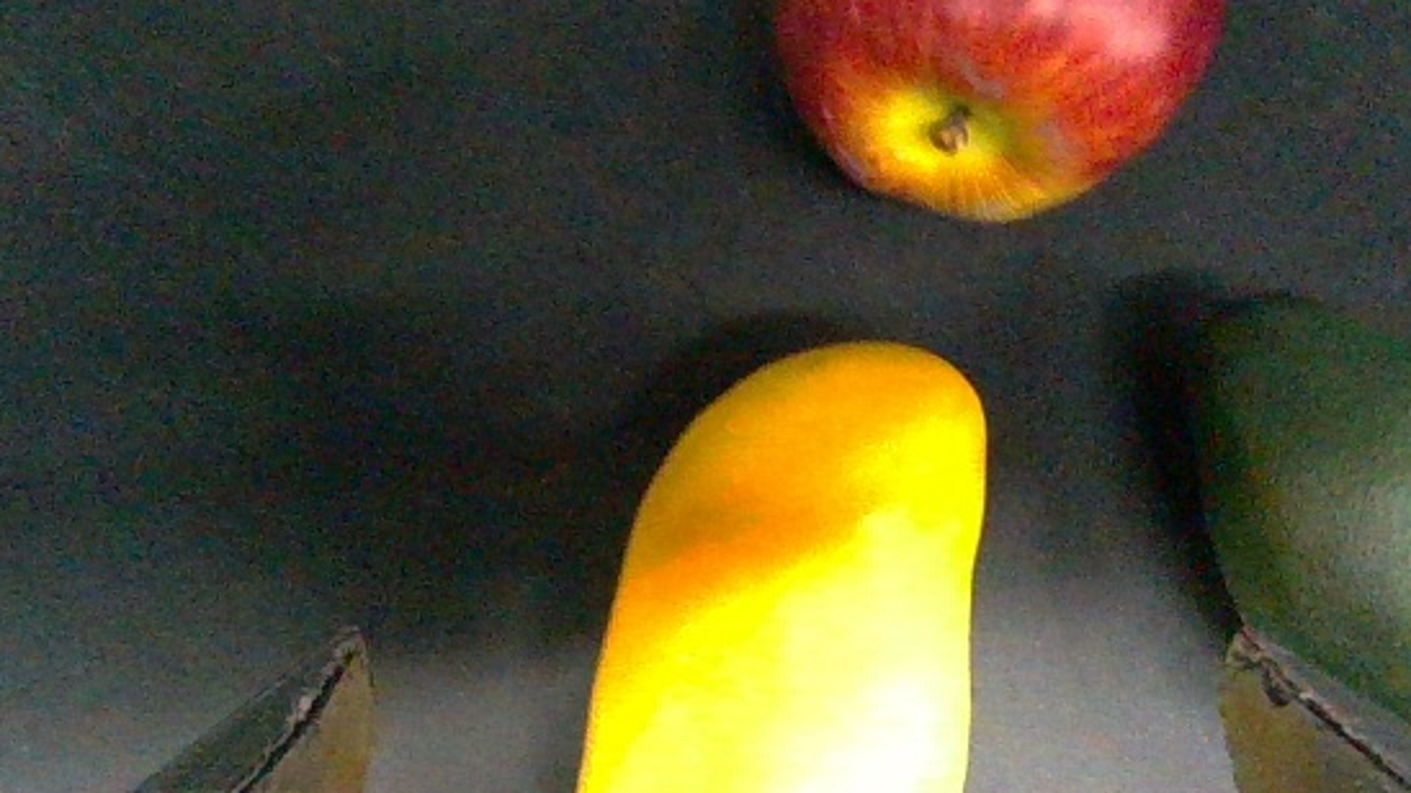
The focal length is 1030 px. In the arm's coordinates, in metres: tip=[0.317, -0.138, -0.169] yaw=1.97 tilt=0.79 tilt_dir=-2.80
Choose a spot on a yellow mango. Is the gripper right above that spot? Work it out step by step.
Yellow mango: pixel (784, 686)
Going straight down, the gripper lands at: (733, 669)
Gap right in the picture ≈ 0.006 m
Gap up in the picture ≈ -0.003 m
Picture right, in the arm's axes = (cos(yaw), sin(yaw)) = (cos(1.97), sin(1.97)) = (-0.389, 0.921)
Picture up, in the arm's axes = (-sin(yaw), cos(yaw)) = (-0.921, -0.389)
Move = gap right · picture right + gap up · picture up = 0.006 · (-0.389, 0.921) + (-0.003) · (-0.921, -0.389) = (0.000, 0.007) m
Target = tip + move = (0.317, -0.138) + (0.000, 0.007) = (0.317, -0.131) m
Distance to move = √(0.000² + 0.007²) = 0.007 m
Lined up (within 0.02 m)? 0.007 < 0.02, so yes
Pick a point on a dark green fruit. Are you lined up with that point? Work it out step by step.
Dark green fruit: pixel (1363, 505)
Going straight down, the gripper lands at: (733, 669)
Gap right in the picture ≈ 0.099 m
Gap up in the picture ≈ 0.026 m
Picture right, in the arm's axes = (cos(yaw), sin(yaw)) = (cos(1.97), sin(1.97)) = (-0.389, 0.921)
Picture up, in the arm's axes = (-sin(yaw), cos(yaw)) = (-0.921, -0.389)
Move = gap right · picture right + gap up · picture up = 0.099 · (-0.389, 0.921) + 0.026 · (-0.921, -0.389) = (-0.062, 0.081) m
Target = tip + move = (0.317, -0.138) + (-0.062, 0.081) = (0.255, -0.057) m
Distance to move = √((-0.062)² + 0.081²) = 0.102 m
Lined up (within 0.02 m)? 0.102 ≥ 0.02, so no
